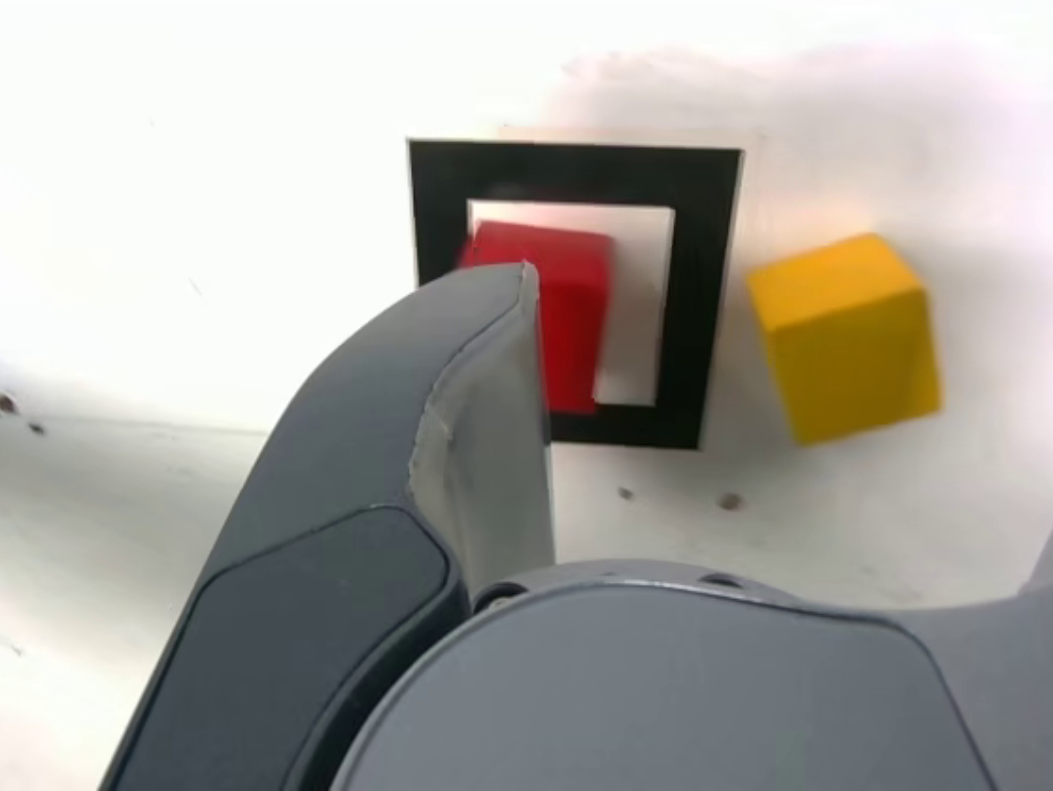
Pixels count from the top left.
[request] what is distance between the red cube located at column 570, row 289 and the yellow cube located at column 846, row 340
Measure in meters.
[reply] 0.074
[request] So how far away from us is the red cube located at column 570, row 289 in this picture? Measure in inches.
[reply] 7.5
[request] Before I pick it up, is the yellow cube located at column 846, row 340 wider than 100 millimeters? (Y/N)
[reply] N
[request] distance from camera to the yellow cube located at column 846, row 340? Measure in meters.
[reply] 0.193
